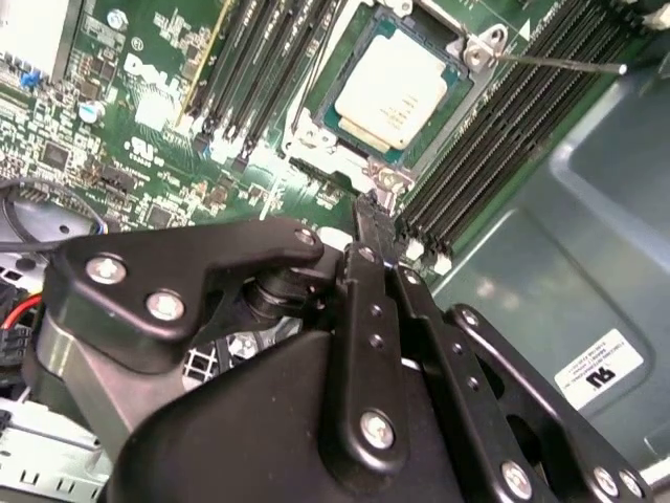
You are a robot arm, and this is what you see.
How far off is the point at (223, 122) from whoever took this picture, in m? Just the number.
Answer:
0.199
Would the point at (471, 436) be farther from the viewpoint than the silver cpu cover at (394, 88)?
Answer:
No.
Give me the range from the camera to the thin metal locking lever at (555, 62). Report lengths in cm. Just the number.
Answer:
15.0
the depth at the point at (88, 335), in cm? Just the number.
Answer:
6.7
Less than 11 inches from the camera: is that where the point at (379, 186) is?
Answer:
Yes.
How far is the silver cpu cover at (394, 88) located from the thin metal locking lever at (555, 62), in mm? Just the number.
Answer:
68
